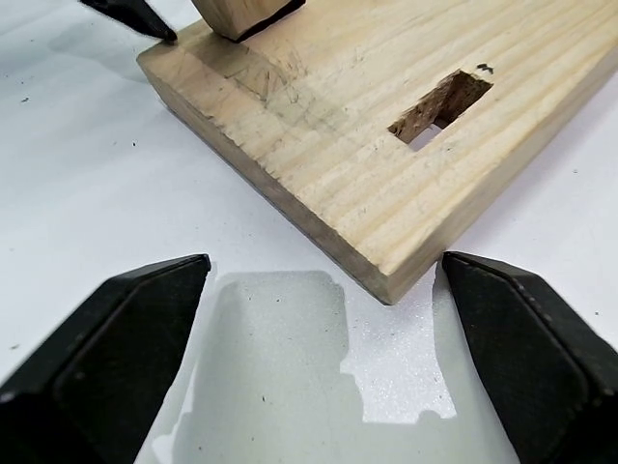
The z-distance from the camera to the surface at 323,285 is 0.101 m.
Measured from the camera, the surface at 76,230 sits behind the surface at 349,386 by 0.038 m.
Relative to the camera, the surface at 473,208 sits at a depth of 0.094 m.
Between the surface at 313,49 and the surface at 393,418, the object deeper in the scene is the surface at 313,49.
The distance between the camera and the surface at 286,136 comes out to 0.098 m.
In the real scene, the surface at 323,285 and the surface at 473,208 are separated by 0.054 m, point to point.
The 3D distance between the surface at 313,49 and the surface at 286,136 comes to 0.046 m.
